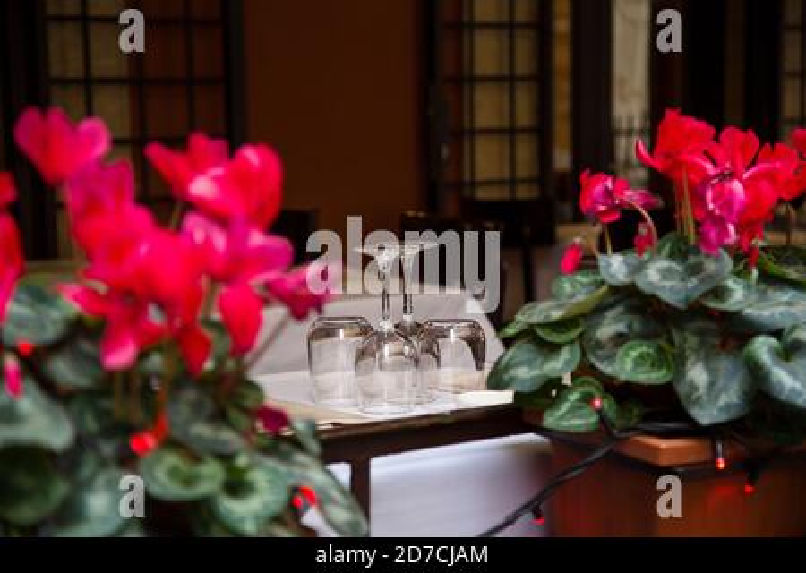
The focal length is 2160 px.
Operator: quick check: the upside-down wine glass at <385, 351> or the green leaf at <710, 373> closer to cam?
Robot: green leaf
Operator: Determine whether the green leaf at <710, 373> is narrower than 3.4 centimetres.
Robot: no
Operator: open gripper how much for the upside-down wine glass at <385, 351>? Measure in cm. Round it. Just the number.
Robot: 7
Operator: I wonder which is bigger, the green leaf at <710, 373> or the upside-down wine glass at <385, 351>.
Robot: upside-down wine glass
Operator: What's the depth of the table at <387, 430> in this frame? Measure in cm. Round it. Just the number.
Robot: 223
